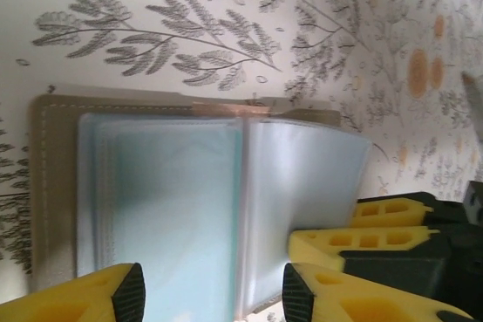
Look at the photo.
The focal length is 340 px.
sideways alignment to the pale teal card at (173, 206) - 0.015 m to the left
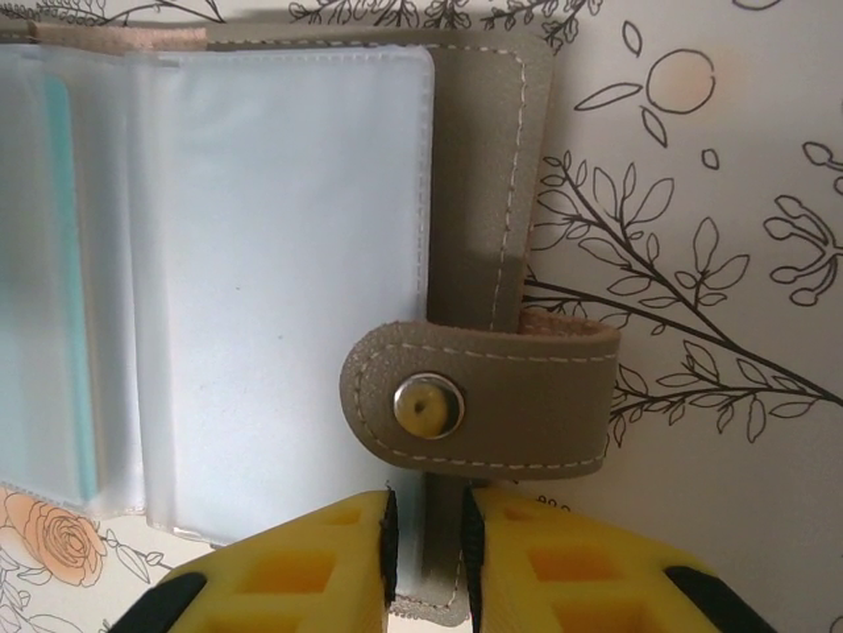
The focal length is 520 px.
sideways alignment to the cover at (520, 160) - 0.013 m to the right
